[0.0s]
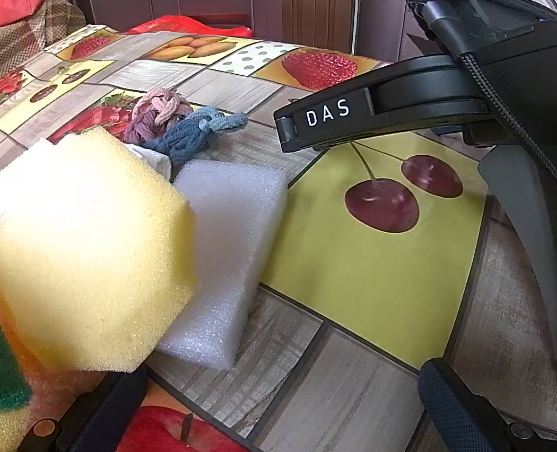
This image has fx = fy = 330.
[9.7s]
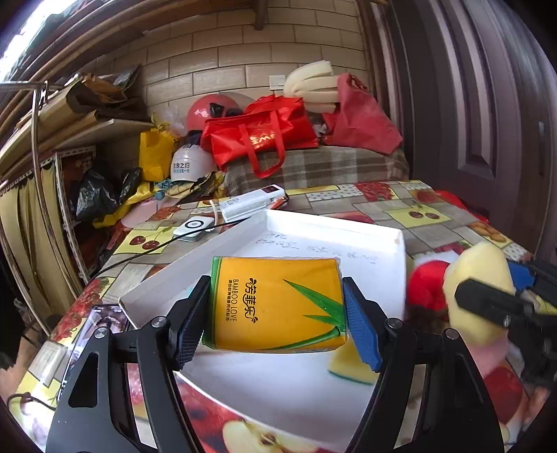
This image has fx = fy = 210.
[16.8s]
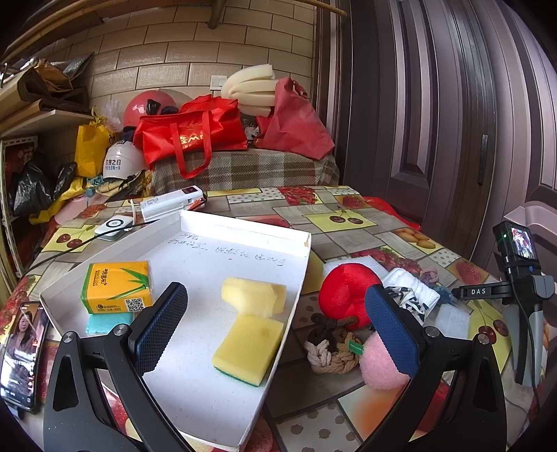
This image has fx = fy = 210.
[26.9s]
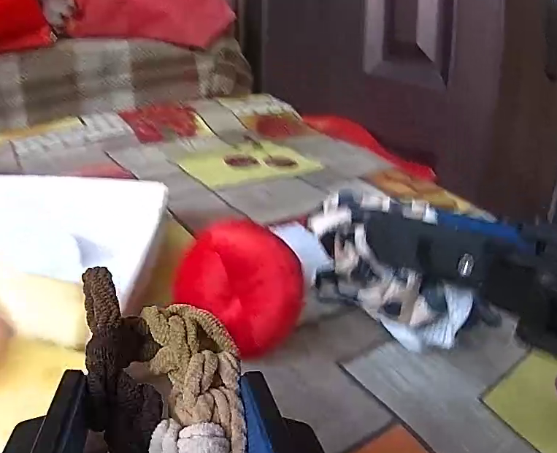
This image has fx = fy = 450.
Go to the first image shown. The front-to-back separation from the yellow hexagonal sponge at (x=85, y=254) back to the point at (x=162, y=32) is 331 mm.
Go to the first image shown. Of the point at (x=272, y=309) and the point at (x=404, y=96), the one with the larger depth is the point at (x=272, y=309).
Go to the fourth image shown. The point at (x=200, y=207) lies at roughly 396 mm from the camera.
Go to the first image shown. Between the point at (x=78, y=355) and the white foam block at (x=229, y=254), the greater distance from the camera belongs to the white foam block at (x=229, y=254).
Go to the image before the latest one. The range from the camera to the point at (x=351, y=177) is 890 mm.
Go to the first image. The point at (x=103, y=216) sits 73 mm from the camera.
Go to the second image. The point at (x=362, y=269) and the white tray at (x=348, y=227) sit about 85 mm from each other.
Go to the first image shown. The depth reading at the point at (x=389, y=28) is 470 mm.
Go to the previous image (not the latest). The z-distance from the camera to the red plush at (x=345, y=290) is 190 mm.
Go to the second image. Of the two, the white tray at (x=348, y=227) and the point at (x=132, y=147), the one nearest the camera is the white tray at (x=348, y=227).
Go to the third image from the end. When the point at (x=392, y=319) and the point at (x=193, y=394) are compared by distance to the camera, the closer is the point at (x=392, y=319).
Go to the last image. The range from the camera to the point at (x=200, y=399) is 104 mm.
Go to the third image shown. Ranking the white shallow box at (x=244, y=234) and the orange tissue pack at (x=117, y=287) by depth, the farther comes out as the white shallow box.
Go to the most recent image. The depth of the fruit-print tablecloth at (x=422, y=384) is 227 mm.
